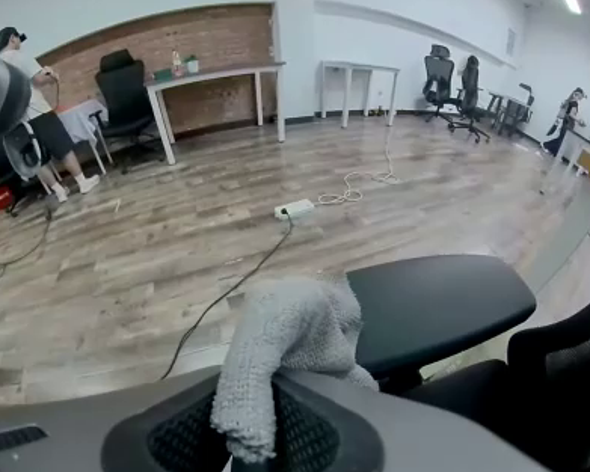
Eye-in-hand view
<question>How much deeper does the point at (86, 242) sit in the image than the cloth at (281, 340)? I need it in feet.</question>
<answer>It's 3.3 ft farther away.</answer>
<question>Give me the range from the camera to the point at (435, 196). I need it in feet.</question>
<answer>Estimated at 5.1 ft.</answer>
<question>Which one is closer to the lens, the point at (225, 47) or the point at (341, 189), in this image?</question>
<answer>The closer one is the point at (341, 189).</answer>
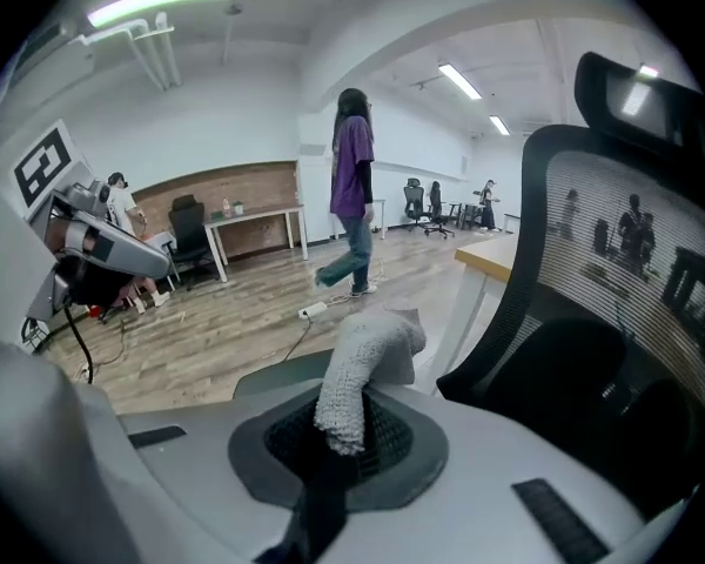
<question>Give me the range from the camera to the cloth at (362, 361). I need it in feet.</question>
<answer>Estimated at 0.3 ft.</answer>
<question>Which one is closer to the lens, the point at (259, 289) or the point at (267, 402), in this image?</question>
<answer>The closer one is the point at (267, 402).</answer>
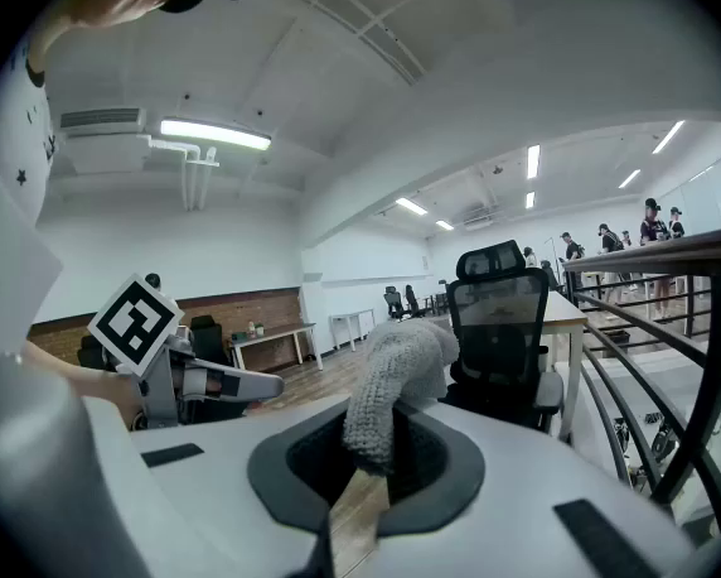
<question>Give me the range from the camera to the chair at (504, 340). I need it in feet.</question>
<answer>Estimated at 2.3 ft.</answer>
<question>Which one is closer to the lens, the cloth at (393, 375) or the point at (474, 410), in this image?</question>
<answer>The closer one is the cloth at (393, 375).</answer>
